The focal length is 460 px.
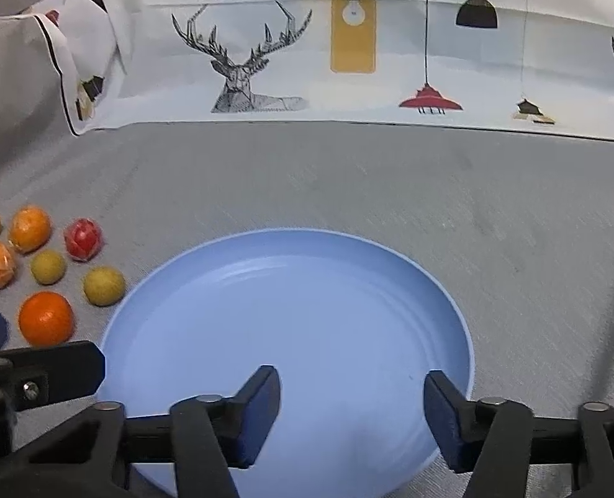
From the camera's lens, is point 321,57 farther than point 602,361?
Yes

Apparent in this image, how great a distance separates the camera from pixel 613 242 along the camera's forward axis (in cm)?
33.7

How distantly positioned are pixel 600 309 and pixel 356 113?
1.236 feet

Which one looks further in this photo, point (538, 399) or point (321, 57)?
point (321, 57)

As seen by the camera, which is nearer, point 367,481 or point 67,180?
point 367,481

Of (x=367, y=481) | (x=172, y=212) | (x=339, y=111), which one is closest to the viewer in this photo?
(x=367, y=481)

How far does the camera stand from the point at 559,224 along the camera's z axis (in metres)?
0.360

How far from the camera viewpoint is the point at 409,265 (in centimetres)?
28.6

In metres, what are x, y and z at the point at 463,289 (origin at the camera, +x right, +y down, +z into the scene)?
(0.107, 0.027, 0.306)

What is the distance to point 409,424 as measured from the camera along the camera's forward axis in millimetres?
220

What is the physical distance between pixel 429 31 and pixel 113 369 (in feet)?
1.856

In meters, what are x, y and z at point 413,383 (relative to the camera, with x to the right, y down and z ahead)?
(0.057, 0.073, 0.240)

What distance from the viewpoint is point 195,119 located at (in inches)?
22.19

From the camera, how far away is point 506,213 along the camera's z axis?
37.5 centimetres

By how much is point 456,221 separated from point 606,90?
1.388 ft

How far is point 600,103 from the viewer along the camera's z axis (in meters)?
0.555

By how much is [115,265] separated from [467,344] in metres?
0.259

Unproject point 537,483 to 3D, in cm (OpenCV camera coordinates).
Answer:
(10.6, 11.0, 17.8)

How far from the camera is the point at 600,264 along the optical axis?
31.6cm

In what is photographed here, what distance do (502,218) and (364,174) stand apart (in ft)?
0.445

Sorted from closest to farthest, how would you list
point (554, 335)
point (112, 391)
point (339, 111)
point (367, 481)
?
1. point (367, 481)
2. point (112, 391)
3. point (554, 335)
4. point (339, 111)

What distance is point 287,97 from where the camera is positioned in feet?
1.959

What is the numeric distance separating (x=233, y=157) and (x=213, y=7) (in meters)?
0.286
